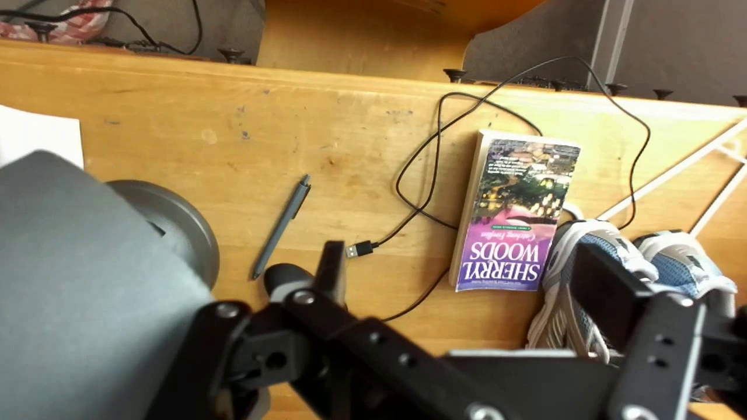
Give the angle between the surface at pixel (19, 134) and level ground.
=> 4 deg
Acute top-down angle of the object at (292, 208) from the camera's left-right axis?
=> 59 deg
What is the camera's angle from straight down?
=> 20 deg
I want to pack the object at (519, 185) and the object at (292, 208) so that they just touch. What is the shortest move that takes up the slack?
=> 6.4 in
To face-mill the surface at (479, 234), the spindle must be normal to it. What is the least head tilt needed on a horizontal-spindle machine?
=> 79 deg
